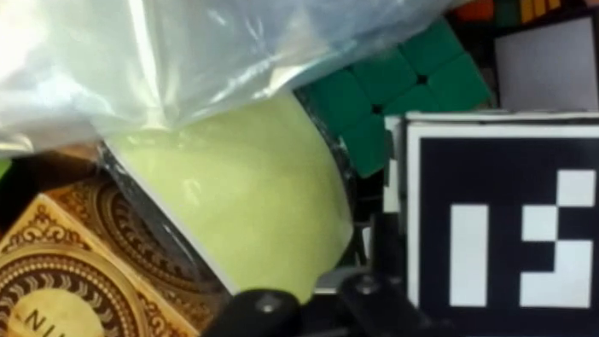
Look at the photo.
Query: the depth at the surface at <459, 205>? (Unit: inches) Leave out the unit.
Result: 5.5
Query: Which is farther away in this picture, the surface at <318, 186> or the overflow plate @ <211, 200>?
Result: no overflow plate in view
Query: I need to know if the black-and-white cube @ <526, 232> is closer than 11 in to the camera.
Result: yes
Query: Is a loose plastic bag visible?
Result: yes
